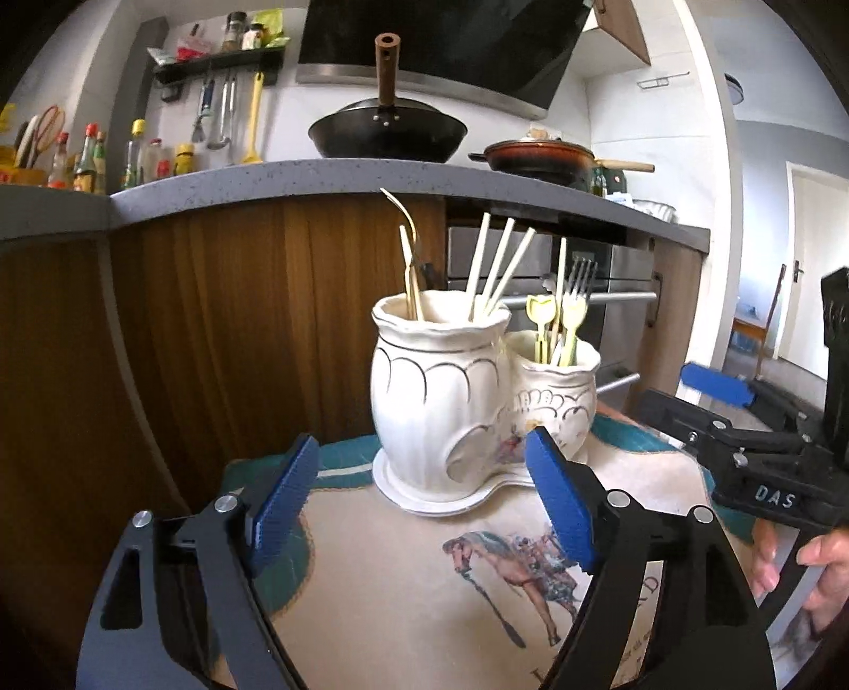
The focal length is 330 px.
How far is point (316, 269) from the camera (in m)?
0.38
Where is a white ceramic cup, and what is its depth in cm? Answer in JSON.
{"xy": [440, 372], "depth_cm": 17.5}
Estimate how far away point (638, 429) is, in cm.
31.3
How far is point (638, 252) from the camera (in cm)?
62.5
